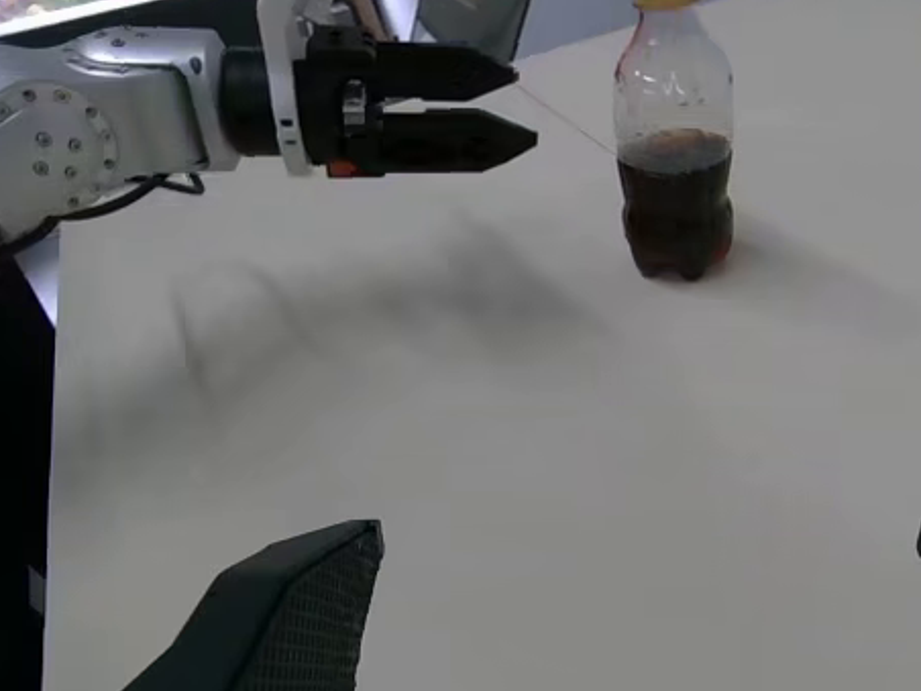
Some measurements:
Which vertical direction in the frame gets the drink over to the bottle? -> up
Is the drink more than 3 cm wide from edge to edge? Answer yes or no. -> yes
which way would the bottle have to go, left or right, to be in the middle of the frame horizontally? -> left
Which way does the drink need to move, left or right, to be horizontally centred in the photo? -> left
